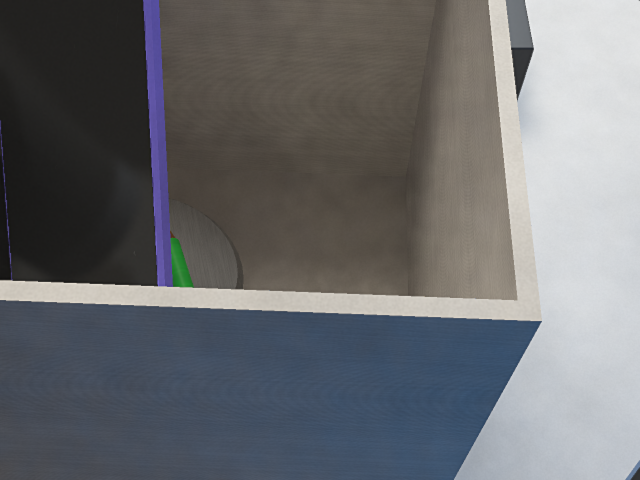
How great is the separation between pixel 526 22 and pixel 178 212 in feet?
0.74

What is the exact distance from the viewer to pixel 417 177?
40.3 centimetres

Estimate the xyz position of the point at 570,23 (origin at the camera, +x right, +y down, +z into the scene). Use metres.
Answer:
(0.164, -0.142, 0.536)

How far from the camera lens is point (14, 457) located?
287mm

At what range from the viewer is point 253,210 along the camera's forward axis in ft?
1.49

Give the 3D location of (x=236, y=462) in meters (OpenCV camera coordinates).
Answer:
(-0.029, 0.076, 0.282)

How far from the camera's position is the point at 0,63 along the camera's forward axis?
0.30m

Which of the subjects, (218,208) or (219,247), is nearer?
(219,247)

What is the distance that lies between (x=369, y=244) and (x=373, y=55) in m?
0.11

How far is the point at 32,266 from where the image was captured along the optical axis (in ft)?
1.01

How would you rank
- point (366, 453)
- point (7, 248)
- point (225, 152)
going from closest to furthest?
point (366, 453) < point (7, 248) < point (225, 152)

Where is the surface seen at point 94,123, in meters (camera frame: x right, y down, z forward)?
(-0.079, -0.041, 0.289)

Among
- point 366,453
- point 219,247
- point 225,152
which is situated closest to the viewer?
point 366,453

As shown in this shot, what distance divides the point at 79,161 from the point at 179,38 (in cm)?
11.1

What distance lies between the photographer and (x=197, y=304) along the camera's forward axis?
18.1cm

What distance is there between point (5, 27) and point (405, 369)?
7.74 inches

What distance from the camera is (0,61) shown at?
0.30 metres

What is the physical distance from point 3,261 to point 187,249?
8.1 cm

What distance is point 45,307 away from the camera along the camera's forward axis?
0.18m

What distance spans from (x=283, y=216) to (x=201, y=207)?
0.05 m

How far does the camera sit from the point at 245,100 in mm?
416

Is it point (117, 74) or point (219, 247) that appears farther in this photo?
point (219, 247)
